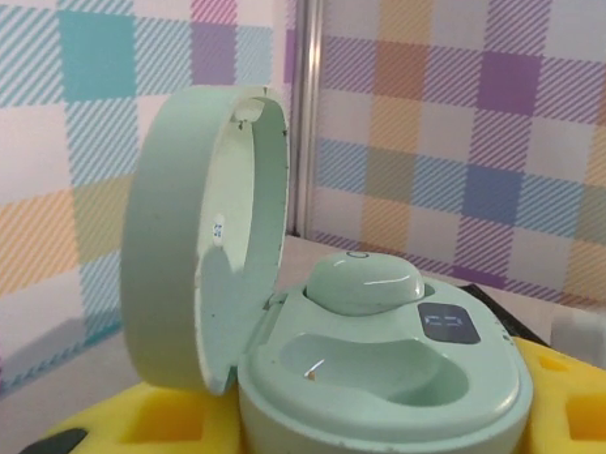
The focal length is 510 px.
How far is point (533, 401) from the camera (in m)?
0.066
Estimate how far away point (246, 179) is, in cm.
8.8
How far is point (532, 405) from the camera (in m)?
0.065
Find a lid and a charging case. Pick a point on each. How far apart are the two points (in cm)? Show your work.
Lid: pixel (209, 138), depth ≈ 5.2 cm
Charging case: pixel (380, 380), depth ≈ 6.7 cm
Difference across the image ≈ 3.5 cm
Depth difference = 6.7 - 5.2 = 1.5 cm
Total distance = √(difference across the image² + depth difference²) = √(3.5² + 1.5²) = 3.8 cm
